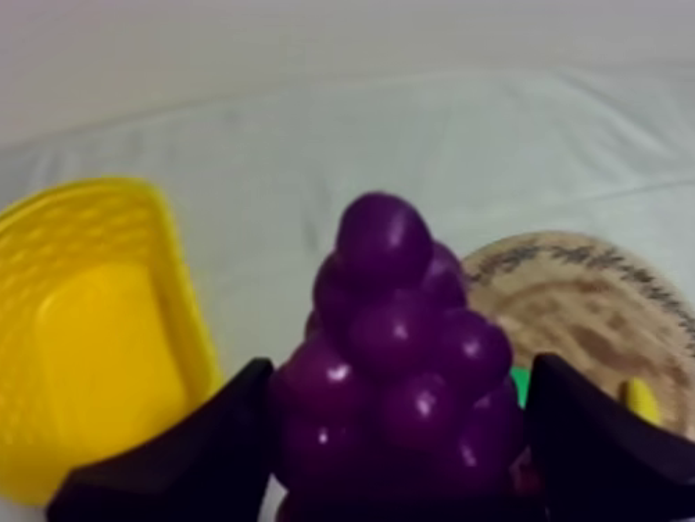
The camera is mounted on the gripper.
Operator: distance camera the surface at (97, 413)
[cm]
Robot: Roughly 40.5 centimetres from the viewpoint.
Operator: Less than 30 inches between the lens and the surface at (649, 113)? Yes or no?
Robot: Yes
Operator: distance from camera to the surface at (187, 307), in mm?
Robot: Around 342 millimetres.
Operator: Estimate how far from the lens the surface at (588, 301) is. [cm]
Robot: It's 47.7 centimetres away.
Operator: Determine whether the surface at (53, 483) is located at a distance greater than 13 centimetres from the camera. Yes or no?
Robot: Yes
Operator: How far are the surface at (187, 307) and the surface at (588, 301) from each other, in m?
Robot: Approximately 0.362 metres.
